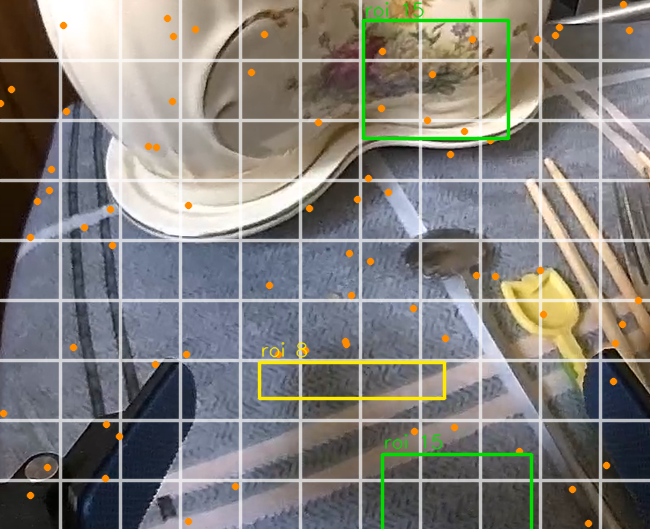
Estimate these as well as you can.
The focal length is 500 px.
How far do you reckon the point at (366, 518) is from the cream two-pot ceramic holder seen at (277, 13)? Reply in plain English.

Straight-line distance, the point at (366, 518) to the cream two-pot ceramic holder seen at (277, 13): 5.3 in.

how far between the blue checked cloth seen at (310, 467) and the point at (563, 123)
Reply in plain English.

From the blue checked cloth seen at (310, 467) to the point at (563, 123) it is 7.2 in.

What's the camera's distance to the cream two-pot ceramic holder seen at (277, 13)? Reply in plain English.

From the viewpoint of this photo, the cream two-pot ceramic holder seen at (277, 13) is 4.2 in away.

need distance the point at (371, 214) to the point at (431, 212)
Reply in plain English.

As the crow flies, the point at (371, 214) to the point at (431, 212) is 0.9 in.

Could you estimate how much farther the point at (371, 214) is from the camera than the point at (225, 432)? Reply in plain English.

Relative to the point at (225, 432), the point at (371, 214) is further back by 1.6 in.

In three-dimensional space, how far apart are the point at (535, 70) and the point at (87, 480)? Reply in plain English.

In the real scene, the point at (535, 70) and the point at (87, 480) are separated by 8.5 in, point to point.

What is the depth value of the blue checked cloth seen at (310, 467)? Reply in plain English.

Along the camera's viewing axis, the blue checked cloth seen at (310, 467) is 5.4 in out.

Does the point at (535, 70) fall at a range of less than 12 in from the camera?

Yep

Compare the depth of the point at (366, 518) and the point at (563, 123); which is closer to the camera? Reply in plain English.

Looking at the point at (366, 518) and the point at (563, 123), the camera sits closer to the point at (366, 518).

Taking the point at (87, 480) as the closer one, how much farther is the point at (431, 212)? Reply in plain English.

The additional distance from the camera to the point at (431, 212), beyond the point at (87, 480), is 4.4 in.

